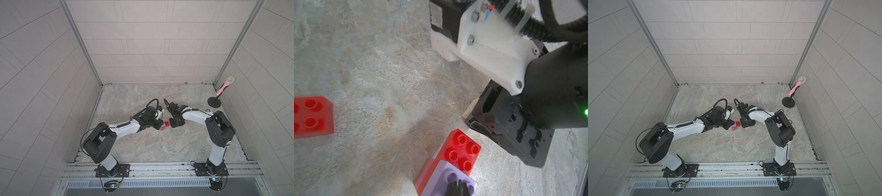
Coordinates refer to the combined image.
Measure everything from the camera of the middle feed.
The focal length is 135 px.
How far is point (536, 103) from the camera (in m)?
0.100
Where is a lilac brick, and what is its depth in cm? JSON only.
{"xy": [438, 187], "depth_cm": 9.9}
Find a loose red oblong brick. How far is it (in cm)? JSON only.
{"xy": [300, 118], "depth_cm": 11.0}
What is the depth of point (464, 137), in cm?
13.8
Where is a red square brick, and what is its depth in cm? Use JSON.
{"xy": [462, 151], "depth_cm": 13.6}
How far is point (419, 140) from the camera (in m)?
0.160
